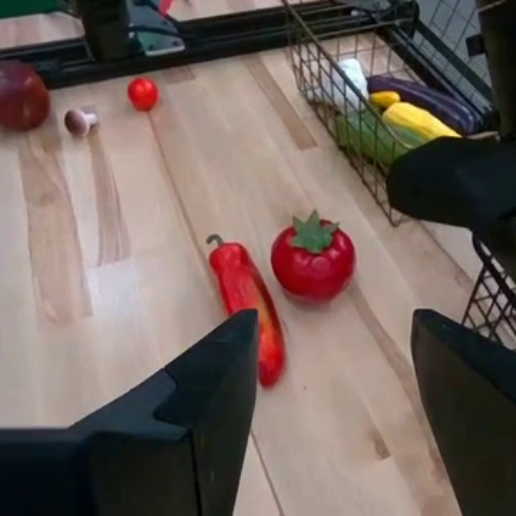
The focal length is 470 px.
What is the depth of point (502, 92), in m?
0.233
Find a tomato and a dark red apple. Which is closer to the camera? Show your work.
Tomato: pixel (313, 252), depth ≈ 35.9 cm
Dark red apple: pixel (13, 98), depth ≈ 47.5 cm
Compare the depths: 35.9 < 47.5
Answer: tomato
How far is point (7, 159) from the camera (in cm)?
48.4
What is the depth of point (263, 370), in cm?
34.6
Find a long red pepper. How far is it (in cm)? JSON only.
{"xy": [242, 291], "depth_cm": 36.7}
